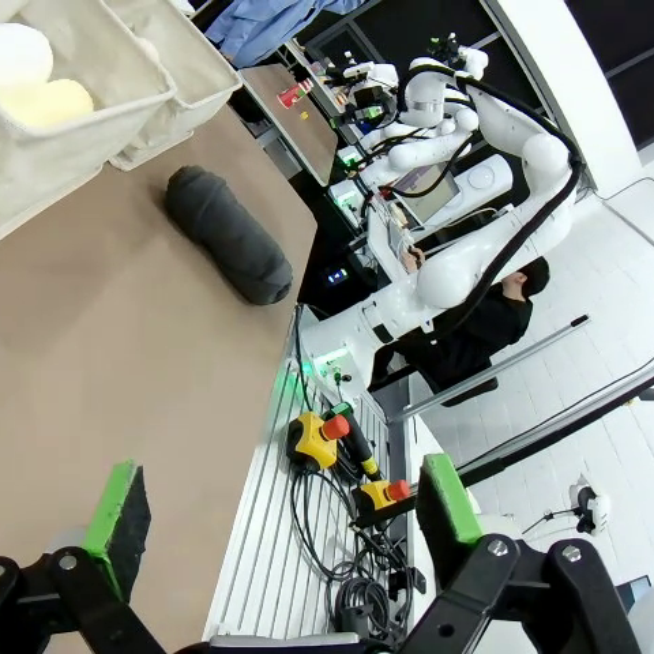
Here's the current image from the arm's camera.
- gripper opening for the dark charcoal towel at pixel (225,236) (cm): 7.5
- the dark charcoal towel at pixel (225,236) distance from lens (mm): 602
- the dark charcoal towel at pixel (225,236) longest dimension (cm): 21.7
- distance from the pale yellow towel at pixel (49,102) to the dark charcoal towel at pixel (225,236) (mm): 278
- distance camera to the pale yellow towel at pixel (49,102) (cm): 37.8
